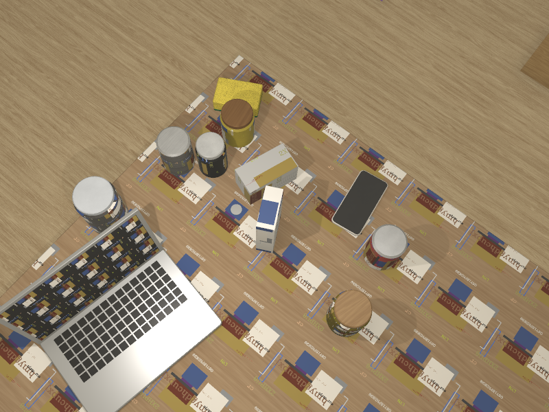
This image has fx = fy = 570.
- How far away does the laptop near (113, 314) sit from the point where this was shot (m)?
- 1.19 metres
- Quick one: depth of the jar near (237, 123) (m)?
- 1.25 metres
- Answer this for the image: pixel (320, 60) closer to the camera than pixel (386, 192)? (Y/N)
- N
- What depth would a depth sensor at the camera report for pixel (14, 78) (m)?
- 2.11 metres
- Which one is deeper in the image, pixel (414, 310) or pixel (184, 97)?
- Pixel (184, 97)
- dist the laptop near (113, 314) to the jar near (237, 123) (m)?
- 0.49 metres
